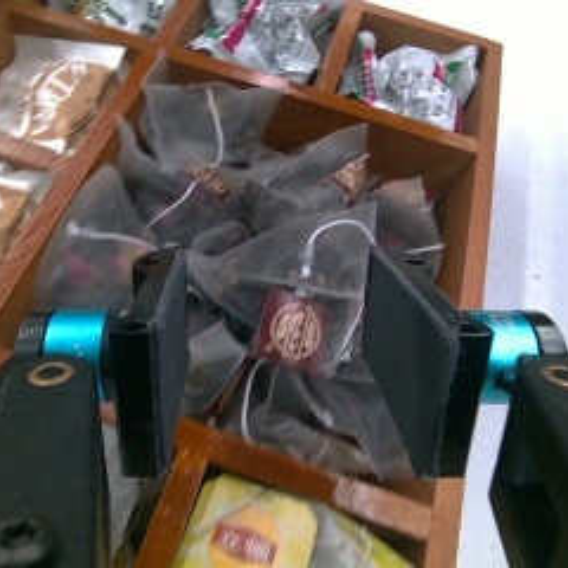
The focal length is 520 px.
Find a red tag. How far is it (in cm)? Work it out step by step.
Pixel: (289, 341)
Endpoints: (284, 364), (307, 299)
Size in the image = √((307 - 284)² + (364 - 299)²) = 69 px
True size ≈ 2.0 cm
Depth = focal length × true size / size in the image = 520 × 2.0 / 69 = 15.1 cm
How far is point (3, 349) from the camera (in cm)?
13.4
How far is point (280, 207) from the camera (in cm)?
15.6
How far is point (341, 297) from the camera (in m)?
0.147
